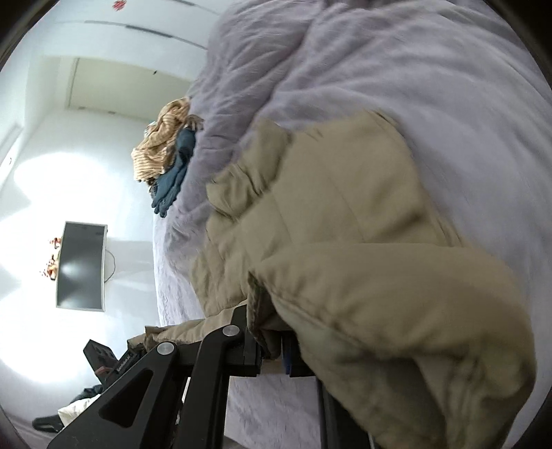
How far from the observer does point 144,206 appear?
6.055 feet

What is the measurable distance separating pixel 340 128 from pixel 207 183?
345mm

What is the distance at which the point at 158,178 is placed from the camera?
40.59 inches

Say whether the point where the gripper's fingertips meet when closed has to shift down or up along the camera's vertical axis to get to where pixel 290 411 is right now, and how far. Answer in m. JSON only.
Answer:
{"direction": "down", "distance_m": 0.297}

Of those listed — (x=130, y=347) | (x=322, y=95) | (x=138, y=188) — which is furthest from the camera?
(x=138, y=188)

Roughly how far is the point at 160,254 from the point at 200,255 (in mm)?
554

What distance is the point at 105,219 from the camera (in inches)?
58.70

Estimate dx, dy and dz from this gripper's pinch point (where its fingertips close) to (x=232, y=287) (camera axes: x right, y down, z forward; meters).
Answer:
(-0.079, 0.066, 0.275)

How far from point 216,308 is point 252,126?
46.2 centimetres

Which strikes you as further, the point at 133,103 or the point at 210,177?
the point at 133,103

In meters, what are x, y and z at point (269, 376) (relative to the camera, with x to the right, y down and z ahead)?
(-0.004, 0.278, 0.352)

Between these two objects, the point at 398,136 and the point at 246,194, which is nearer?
the point at 398,136

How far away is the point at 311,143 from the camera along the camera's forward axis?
30.4 cm

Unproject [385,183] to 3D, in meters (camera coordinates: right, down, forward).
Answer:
(0.125, -0.057, 0.203)

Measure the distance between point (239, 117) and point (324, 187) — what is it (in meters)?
0.383

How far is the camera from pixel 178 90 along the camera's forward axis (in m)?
2.030

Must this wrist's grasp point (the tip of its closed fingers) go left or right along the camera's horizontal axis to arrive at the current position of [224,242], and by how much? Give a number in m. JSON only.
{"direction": "left", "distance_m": 0.102}

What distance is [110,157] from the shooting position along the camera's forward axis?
1.739 meters

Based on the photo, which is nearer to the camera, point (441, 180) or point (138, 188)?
point (441, 180)

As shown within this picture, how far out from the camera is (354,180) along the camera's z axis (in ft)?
0.765

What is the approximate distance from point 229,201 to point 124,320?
1564 mm

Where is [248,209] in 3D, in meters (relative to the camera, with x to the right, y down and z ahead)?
(-0.047, -0.053, 0.420)

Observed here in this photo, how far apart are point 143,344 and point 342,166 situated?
40.5 cm

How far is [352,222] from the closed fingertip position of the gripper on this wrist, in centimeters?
14.8

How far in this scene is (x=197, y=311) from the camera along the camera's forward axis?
0.588 m

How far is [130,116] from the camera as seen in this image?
6.843 ft

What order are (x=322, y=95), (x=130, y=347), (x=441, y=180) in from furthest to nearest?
(x=322, y=95) > (x=130, y=347) > (x=441, y=180)
